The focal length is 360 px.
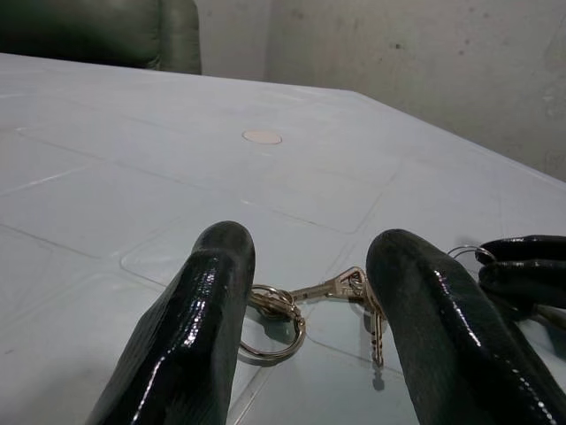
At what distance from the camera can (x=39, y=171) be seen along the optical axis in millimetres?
289

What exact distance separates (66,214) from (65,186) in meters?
0.04

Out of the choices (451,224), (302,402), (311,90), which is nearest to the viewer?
(302,402)

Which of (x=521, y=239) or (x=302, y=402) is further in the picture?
(x=521, y=239)

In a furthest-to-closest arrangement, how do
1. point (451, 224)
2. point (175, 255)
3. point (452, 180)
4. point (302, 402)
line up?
point (452, 180) → point (451, 224) → point (175, 255) → point (302, 402)

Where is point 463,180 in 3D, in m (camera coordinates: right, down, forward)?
(0.217, -0.038, 0.444)

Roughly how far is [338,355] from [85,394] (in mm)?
110

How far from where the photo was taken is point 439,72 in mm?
877

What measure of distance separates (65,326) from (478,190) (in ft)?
1.37

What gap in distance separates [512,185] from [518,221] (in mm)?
122

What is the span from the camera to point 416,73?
91.6 cm

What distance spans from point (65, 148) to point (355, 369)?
1.057 ft

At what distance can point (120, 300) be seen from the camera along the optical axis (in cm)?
18.4

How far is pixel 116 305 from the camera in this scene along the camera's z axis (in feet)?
0.59

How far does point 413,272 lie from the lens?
0.08 meters

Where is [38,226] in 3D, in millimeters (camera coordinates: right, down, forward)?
(-159, 10, 227)

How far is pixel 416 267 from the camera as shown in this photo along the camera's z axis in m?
0.08

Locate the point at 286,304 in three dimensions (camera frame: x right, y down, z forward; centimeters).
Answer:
(-0.1, 5.0, 19.4)

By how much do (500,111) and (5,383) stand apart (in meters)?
0.96

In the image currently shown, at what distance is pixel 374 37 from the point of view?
102.8 centimetres

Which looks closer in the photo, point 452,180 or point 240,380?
point 240,380

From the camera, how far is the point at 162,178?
0.31 m

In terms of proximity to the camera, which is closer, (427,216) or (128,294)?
(128,294)
